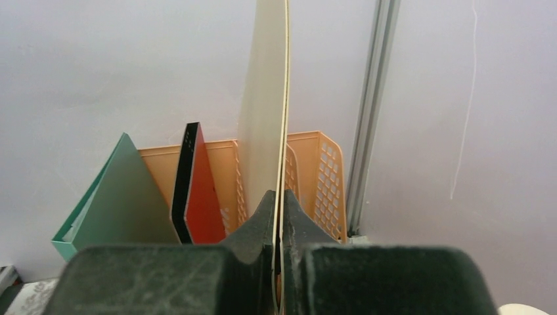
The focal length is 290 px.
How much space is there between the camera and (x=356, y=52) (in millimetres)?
543

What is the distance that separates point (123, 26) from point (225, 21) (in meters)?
0.157

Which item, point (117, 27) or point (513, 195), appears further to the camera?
point (117, 27)

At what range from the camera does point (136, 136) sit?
0.510m

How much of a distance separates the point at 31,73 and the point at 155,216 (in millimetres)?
296

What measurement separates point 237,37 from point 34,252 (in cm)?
57.8

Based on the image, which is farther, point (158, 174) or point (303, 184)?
point (303, 184)

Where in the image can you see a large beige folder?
[266,118]

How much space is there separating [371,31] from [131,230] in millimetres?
513

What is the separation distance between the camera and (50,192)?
0.516 metres

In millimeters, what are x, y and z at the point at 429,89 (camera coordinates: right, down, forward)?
(230, -111, 437)

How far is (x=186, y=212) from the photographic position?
253 millimetres

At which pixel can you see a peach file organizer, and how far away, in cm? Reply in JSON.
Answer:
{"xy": [322, 178], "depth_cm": 54.1}

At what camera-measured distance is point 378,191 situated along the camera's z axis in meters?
0.604

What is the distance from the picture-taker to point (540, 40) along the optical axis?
0.945 feet

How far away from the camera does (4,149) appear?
46.8cm

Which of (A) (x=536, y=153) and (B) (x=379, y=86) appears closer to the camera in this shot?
(A) (x=536, y=153)

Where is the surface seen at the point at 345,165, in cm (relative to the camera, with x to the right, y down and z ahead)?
(14.6, 1.0, 64.9)

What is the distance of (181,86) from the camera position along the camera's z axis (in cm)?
49.3

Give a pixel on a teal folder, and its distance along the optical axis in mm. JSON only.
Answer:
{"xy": [121, 197], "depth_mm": 318}
